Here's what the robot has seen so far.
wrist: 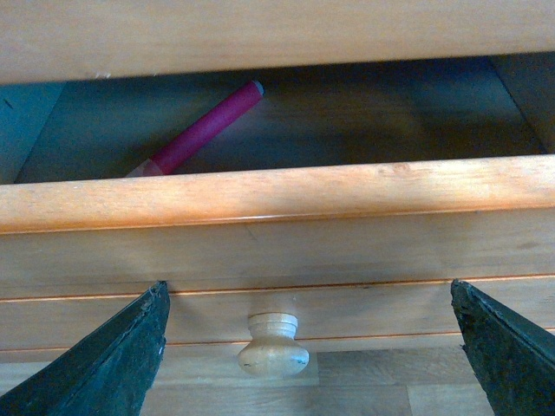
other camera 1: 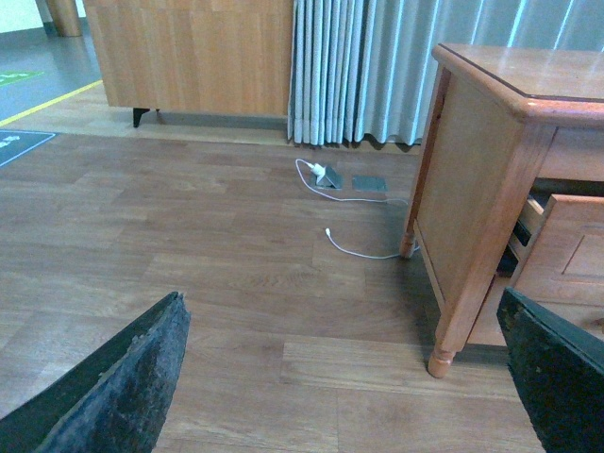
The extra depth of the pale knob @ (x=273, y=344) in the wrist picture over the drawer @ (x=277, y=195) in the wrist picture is 1.3 in.
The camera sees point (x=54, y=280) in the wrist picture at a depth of 3.6 in.
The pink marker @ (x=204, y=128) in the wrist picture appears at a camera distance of 8.6 in.
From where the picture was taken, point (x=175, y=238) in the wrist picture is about 3.1 in away.
